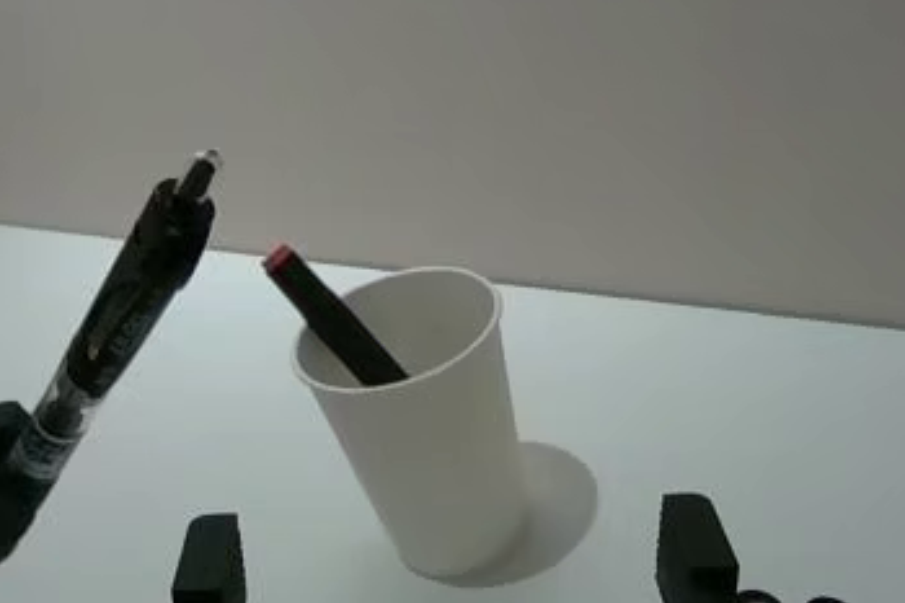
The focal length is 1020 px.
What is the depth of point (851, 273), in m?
0.509
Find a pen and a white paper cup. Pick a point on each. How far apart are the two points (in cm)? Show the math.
Pen: at (164, 247), depth ≈ 17.9 cm
White paper cup: at (427, 441), depth ≈ 39.3 cm
Difference across the image ≈ 9.0 cm
Depth difference = 39.3 − 17.9 = 21.4 cm
Total distance = √(difference across the image² + depth difference²) = √(9.0² + 21.4²) = 23.2 cm
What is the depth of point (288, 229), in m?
0.743
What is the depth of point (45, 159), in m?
0.882
